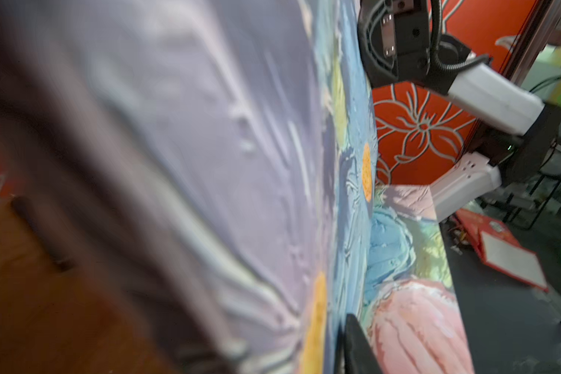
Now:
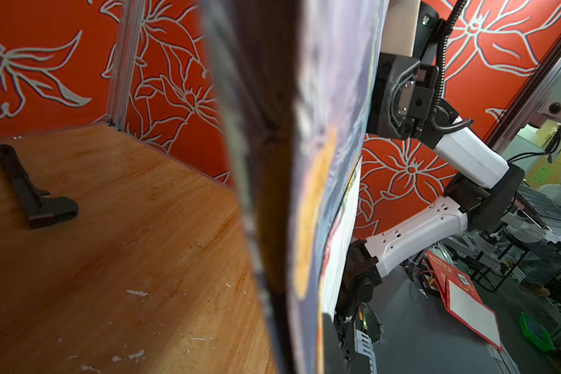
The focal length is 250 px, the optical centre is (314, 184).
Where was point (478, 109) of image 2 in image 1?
[487, 43]
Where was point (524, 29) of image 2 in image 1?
out of view
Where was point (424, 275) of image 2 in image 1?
[454, 232]
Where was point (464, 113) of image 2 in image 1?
[475, 49]
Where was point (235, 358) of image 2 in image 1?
hidden
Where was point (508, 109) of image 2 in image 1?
[521, 34]
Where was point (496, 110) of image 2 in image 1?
[508, 39]
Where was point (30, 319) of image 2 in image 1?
[79, 357]
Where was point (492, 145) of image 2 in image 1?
[510, 79]
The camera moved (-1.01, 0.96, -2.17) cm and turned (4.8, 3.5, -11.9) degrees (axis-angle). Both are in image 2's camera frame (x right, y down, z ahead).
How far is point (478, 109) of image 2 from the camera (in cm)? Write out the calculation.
Same point in image 1: (487, 43)
Lens distortion: small, but non-square pixels can throw off triangulation
Estimated depth ≈ 65.1 cm
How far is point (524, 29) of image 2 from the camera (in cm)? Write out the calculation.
Same point in image 1: out of view, so can't triangulate
Estimated depth ≈ 58.4 cm
